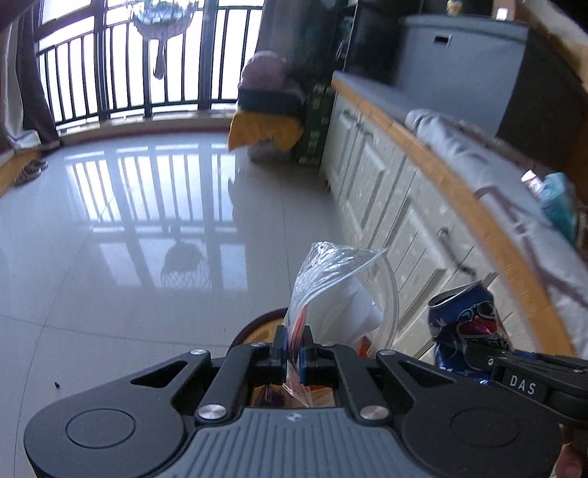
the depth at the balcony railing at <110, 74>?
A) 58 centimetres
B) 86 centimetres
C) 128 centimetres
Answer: C
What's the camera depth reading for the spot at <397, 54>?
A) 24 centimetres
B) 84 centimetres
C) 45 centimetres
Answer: B
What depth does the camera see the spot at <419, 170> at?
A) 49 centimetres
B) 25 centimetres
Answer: A
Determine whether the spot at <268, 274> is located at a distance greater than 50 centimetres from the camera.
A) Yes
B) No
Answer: A
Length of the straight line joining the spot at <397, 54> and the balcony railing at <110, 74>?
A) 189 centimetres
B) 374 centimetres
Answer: A
